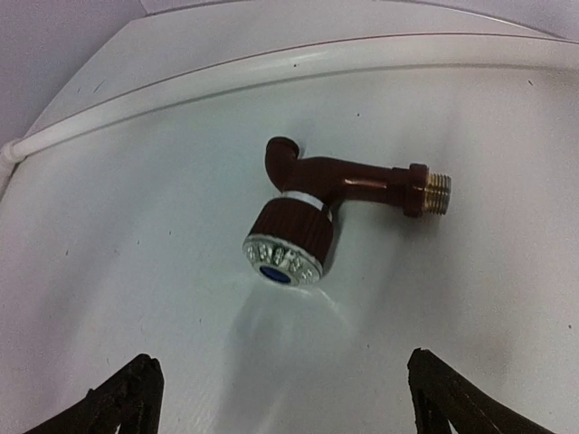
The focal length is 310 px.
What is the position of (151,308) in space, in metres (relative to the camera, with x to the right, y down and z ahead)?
(-0.080, 0.055, 0.173)

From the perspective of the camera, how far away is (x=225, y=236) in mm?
183

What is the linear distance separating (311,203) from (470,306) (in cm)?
9.2

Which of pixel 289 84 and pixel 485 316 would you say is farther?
pixel 289 84

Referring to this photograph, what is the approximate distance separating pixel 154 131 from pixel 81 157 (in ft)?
0.331

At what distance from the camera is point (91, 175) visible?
0.256 m

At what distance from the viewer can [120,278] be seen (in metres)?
0.190

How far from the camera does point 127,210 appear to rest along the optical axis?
0.218 m

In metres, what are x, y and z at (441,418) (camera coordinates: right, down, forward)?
(0.051, 0.065, 0.077)

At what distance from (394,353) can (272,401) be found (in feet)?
0.203

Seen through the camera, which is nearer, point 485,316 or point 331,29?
point 485,316

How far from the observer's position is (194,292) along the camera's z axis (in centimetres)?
17.1

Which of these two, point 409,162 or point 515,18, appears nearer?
point 409,162

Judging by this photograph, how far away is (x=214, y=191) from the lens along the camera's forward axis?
0.202m

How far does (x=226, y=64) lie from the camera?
0.230m

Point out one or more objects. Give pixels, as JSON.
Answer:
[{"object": "dark reddish-brown water faucet", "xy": [336, 193]}]

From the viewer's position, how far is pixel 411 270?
14.4 centimetres

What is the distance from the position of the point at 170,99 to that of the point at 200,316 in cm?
20.2
